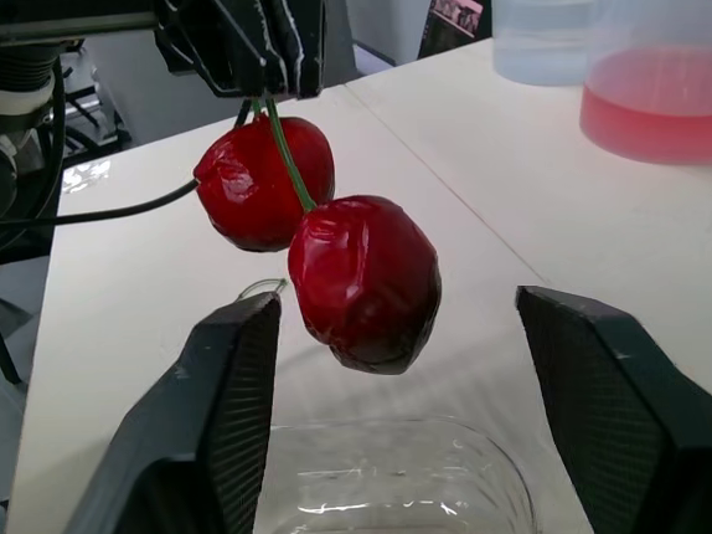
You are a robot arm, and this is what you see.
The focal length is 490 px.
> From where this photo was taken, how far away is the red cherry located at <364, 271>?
Depth: 8.2 cm.
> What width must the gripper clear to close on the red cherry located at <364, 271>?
I'd put it at 2.7 cm.
